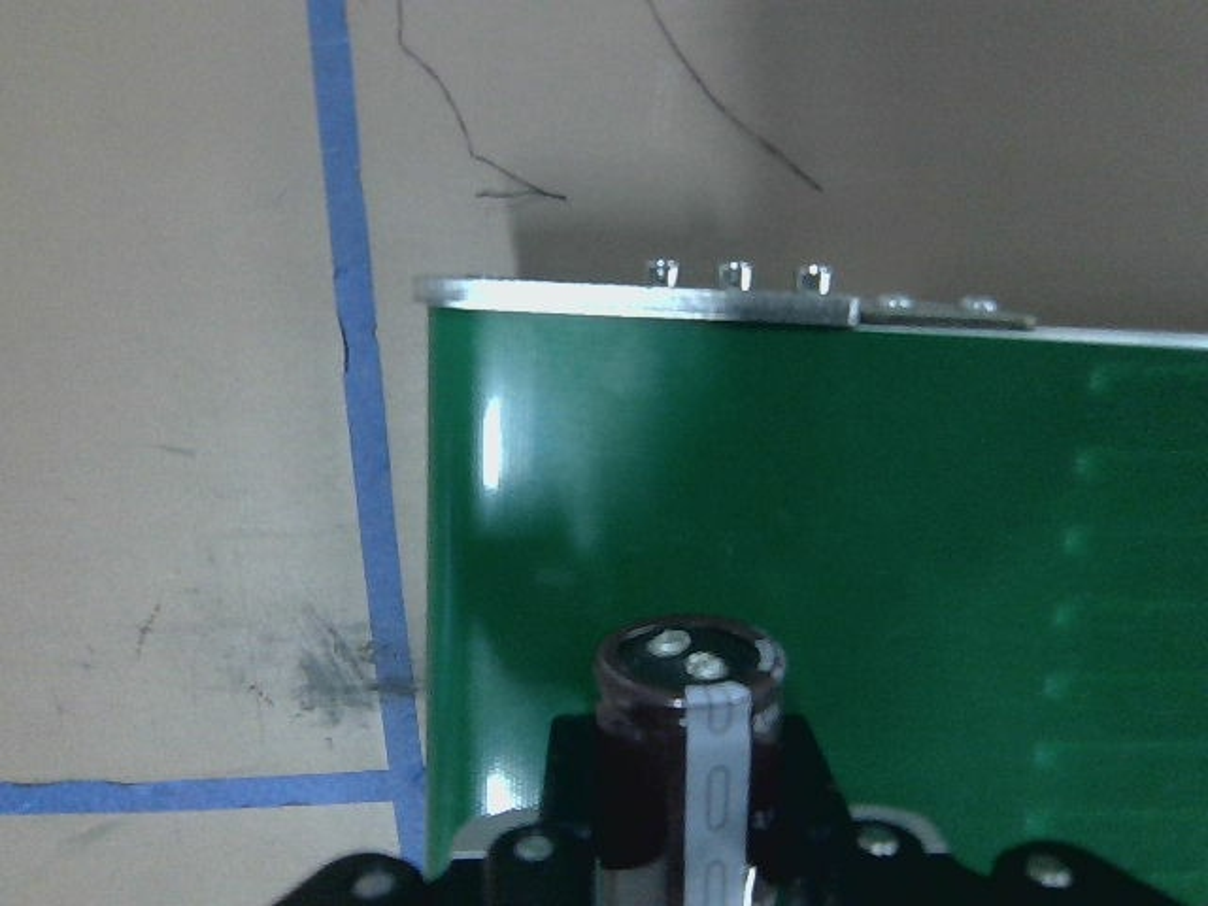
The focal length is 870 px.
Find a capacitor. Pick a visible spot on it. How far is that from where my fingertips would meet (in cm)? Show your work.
Where the fingertips would meet: at (676, 769), depth ≈ 16.0 cm
Capacitor: at (689, 684), depth ≈ 13.7 cm
Forward = object depth - fingertip depth = 13.7 - 16.0 = -2.3 cm
Right of the fingertips ≈ 0.0 cm
Down from the fingertips ≈ -2.2 cm
Straight-line distance = √(forward² + right² + down²) = √((-2.3)² + 0.0² + (-2.2)²) = 3.2 cm
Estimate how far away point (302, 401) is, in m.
0.236
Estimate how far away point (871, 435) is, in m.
0.167
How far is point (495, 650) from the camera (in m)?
0.175
